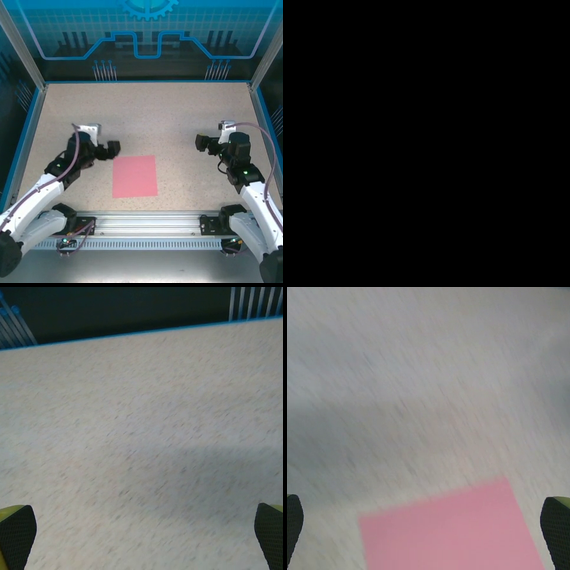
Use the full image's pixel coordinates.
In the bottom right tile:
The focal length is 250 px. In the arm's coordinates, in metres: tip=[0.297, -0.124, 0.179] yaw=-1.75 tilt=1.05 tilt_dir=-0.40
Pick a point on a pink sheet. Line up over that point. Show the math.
Pink sheet: at (452, 532)
Where the gripper would land: (358, 539)
Error right in the image ≈ 0.098 m
Error up in the image ≈ 0.010 m
Image right, in the arm's axes = (cos(yaw), sin(yaw)) = (cos(-1.75), sin(-1.75)) = (-0.178, -0.984)
Image up, in the arm's axes = (-sin(yaw), cos(yaw)) = (0.984, -0.178)
Move = error right × image right + error up × image up = 0.098 × (-0.178, -0.984) + 0.010 × (0.984, -0.178) = (-0.008, -0.098) m
New position = tip + move = (0.297, -0.124) + (-0.008, -0.098) = (0.289, -0.222) m
Distance to move = √((-0.008)² + (-0.098)²) = 0.098 m
Lined up before the move (within 0.02 m)? 0.098 ≥ 0.02, so no
